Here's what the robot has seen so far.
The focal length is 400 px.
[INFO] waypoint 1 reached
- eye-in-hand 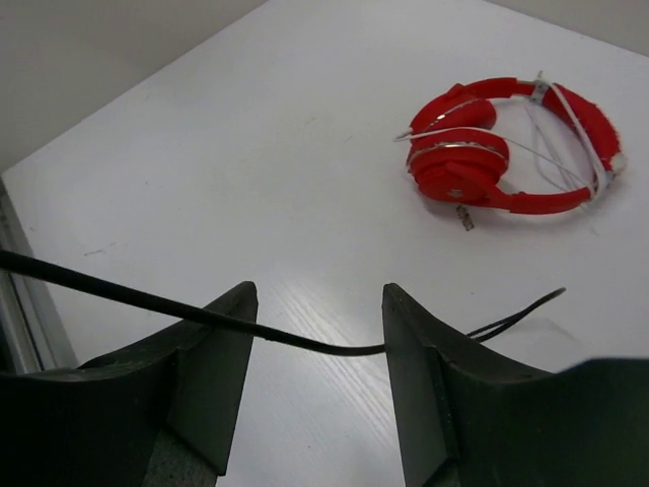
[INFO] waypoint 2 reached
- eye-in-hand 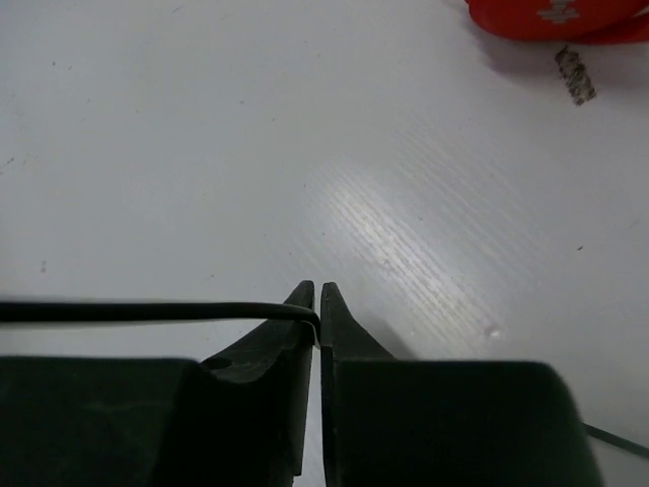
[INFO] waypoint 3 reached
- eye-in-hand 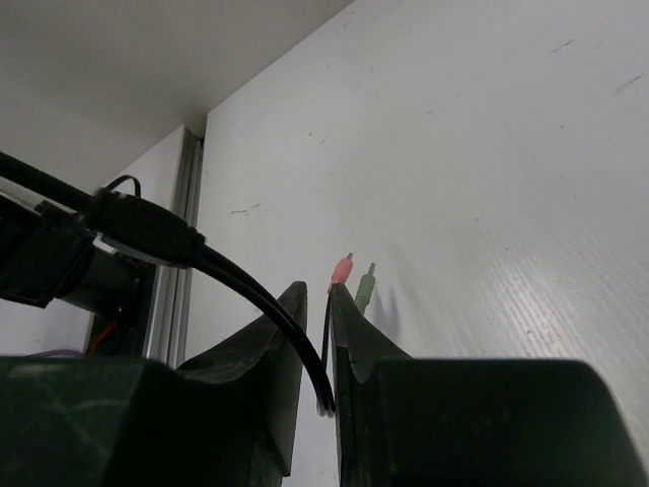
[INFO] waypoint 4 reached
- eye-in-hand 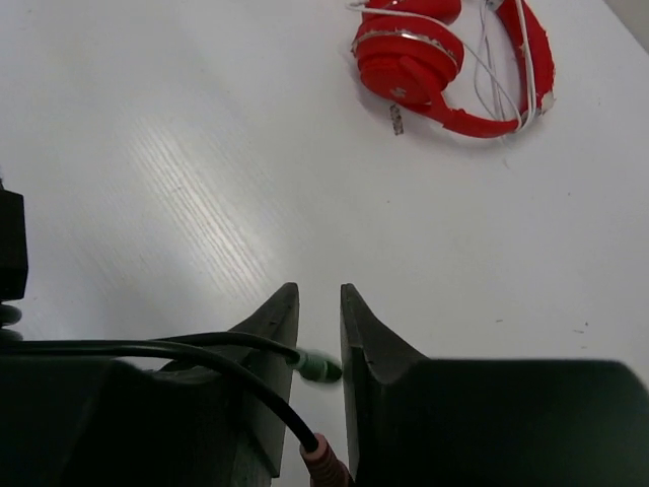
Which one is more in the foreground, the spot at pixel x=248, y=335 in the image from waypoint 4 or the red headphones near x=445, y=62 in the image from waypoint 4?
spot at pixel x=248, y=335 in the image from waypoint 4

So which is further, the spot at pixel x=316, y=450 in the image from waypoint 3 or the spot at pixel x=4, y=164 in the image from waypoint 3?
spot at pixel x=316, y=450 in the image from waypoint 3

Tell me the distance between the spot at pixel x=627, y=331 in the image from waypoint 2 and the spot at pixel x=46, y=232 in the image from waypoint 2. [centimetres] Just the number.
34.5

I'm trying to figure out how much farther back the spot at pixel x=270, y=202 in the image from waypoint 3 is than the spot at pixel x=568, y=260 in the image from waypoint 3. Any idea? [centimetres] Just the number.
18.0

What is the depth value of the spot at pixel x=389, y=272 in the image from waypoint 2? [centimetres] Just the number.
18.4

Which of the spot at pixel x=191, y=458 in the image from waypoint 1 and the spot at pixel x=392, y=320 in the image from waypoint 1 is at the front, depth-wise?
spot at pixel x=191, y=458 in the image from waypoint 1

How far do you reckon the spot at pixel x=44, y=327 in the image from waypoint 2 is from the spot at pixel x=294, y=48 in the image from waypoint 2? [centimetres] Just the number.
23.8

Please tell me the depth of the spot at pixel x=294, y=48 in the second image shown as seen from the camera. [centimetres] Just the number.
24.5

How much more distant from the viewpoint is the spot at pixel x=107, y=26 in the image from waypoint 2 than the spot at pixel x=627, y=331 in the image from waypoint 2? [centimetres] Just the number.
18.2

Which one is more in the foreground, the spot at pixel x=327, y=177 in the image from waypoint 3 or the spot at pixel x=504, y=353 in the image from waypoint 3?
spot at pixel x=504, y=353 in the image from waypoint 3

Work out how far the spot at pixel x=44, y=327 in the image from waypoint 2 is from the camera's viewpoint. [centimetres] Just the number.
25.2

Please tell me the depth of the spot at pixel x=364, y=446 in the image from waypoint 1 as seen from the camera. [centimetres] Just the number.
30.9

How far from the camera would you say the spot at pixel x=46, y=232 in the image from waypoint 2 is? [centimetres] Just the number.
28.2

